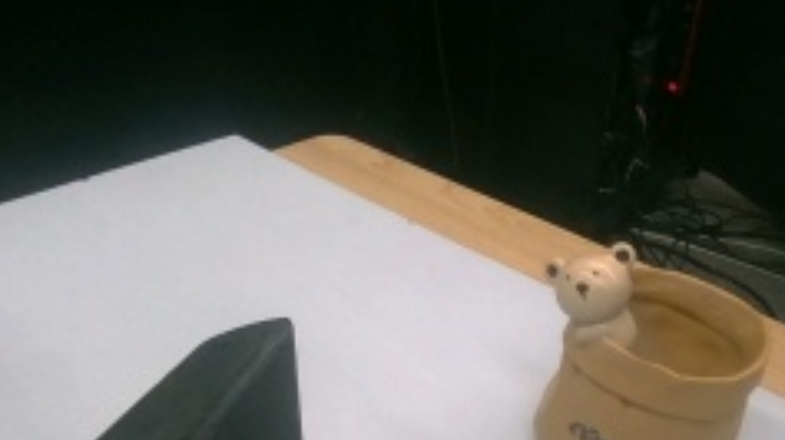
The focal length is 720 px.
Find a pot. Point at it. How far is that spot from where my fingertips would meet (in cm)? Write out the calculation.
Where the fingertips would meet: at (538, 356), depth ≈ 11.2 cm
Pot: at (647, 398), depth ≈ 26.0 cm
Forward = object depth - fingertip depth = 26.0 - 11.2 = 14.8 cm
Right of the fingertips ≈ 5.1 cm
Down from the fingertips ≈ 2.4 cm
Total distance = √(forward² + right² + down²) = √(14.8² + 5.1² + 2.4²) = 15.8 cm
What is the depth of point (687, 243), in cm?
189.3
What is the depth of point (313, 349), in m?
0.372
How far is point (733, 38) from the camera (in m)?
1.791
